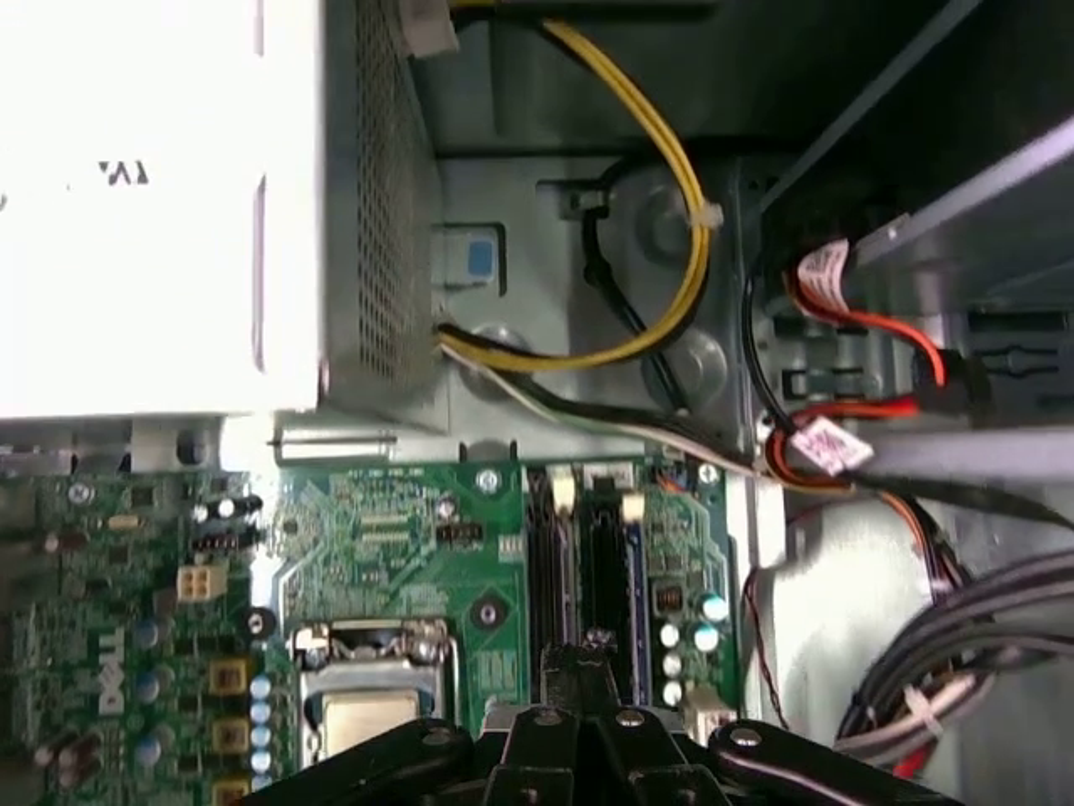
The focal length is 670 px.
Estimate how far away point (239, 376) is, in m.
0.078
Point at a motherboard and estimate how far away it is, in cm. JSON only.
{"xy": [213, 630], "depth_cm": 21.3}
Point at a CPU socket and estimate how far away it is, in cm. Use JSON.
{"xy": [371, 675], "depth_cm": 20.9}
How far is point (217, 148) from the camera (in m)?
0.079
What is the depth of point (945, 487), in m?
0.158
